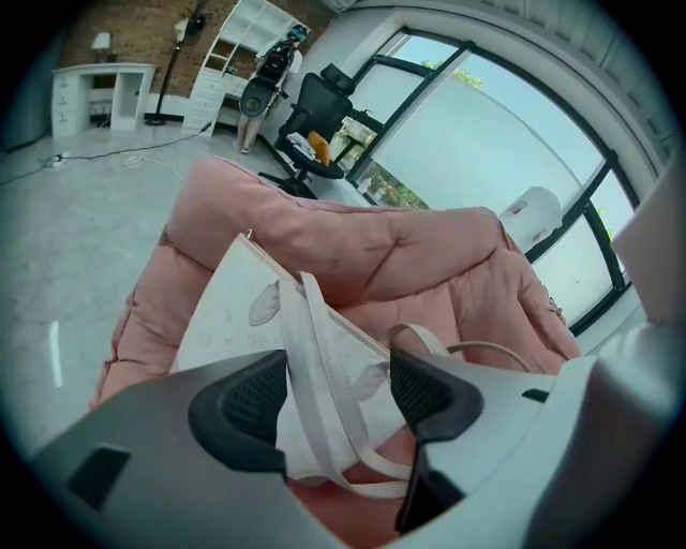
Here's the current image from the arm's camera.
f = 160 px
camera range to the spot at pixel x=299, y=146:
95.2 cm.
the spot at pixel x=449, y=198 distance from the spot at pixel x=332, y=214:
146.4 cm.
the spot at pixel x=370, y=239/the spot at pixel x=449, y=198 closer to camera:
The spot at pixel x=370, y=239.
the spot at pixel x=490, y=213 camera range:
33.1 cm.
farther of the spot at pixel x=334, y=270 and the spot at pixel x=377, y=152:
The spot at pixel x=377, y=152.
